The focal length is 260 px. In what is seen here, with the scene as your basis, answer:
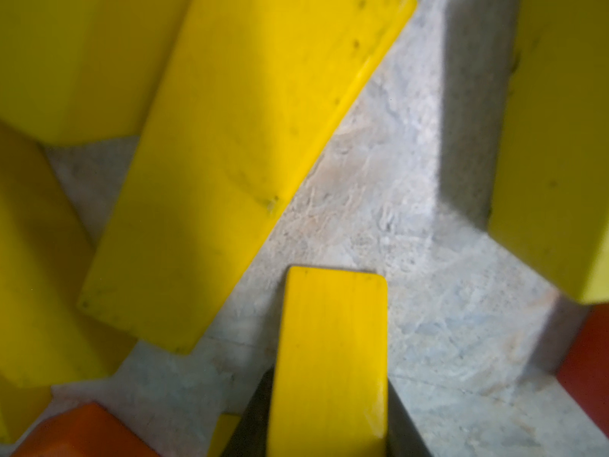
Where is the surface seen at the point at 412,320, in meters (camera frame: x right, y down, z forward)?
(0.037, 0.029, 0.084)

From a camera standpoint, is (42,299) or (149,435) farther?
(149,435)

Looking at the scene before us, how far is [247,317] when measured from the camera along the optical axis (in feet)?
0.28

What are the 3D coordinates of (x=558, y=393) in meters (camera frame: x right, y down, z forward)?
(0.103, 0.063, 0.096)

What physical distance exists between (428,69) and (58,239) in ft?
0.31

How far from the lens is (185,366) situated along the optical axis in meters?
0.10

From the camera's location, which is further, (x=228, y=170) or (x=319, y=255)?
(x=319, y=255)

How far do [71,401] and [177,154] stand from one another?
0.11 metres

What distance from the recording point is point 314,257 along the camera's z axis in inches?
2.99

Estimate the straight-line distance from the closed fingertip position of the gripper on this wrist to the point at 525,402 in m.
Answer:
0.09

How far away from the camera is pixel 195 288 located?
64mm

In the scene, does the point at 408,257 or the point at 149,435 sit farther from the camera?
the point at 149,435

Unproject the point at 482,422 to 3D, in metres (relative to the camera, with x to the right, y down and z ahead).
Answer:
(0.077, 0.078, 0.104)

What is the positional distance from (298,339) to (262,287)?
2.0 centimetres

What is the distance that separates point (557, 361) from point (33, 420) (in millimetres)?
188

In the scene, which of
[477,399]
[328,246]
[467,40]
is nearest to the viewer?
[467,40]

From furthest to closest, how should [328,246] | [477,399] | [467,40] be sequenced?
1. [477,399]
2. [328,246]
3. [467,40]

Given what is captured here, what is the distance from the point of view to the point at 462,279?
7.7cm

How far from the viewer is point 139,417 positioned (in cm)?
10.7

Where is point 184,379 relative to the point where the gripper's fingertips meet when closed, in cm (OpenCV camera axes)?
(-5.1, 0.1, 0.4)

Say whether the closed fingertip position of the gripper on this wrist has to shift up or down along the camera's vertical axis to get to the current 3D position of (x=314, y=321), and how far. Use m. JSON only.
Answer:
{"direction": "up", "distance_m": 0.028}

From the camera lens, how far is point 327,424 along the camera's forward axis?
63mm

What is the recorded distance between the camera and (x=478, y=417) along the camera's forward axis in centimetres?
10.3

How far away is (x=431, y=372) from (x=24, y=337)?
0.12 metres

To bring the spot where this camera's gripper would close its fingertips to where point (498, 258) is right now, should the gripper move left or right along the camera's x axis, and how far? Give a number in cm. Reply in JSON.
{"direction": "right", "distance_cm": 5.2}

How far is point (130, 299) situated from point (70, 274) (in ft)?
0.05

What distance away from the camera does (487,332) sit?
0.279ft
